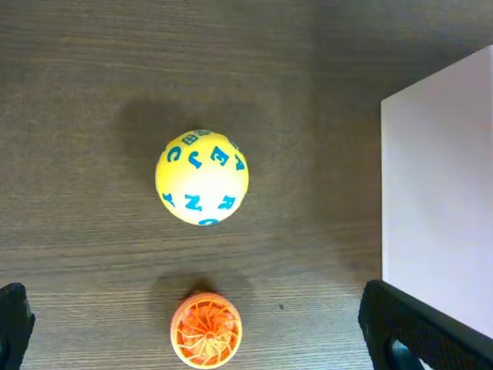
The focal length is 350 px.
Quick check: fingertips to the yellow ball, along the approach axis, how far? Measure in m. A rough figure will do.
0.13 m
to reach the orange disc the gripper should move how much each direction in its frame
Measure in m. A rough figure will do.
right: 0.00 m, down: 0.13 m, forward: 0.10 m
